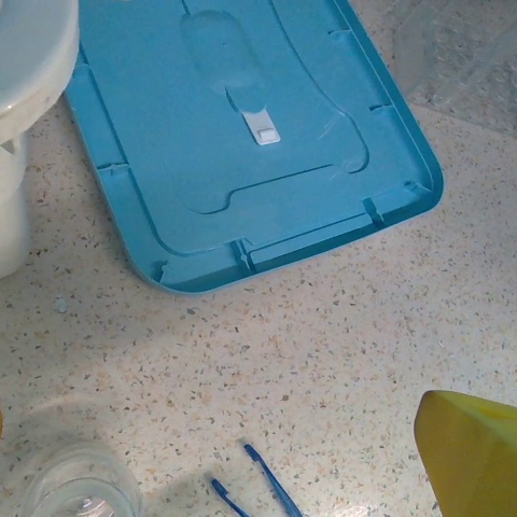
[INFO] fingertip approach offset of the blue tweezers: 6.7 cm.
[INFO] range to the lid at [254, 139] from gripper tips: 23.0 cm.
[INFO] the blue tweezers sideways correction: Right 0.9 cm.
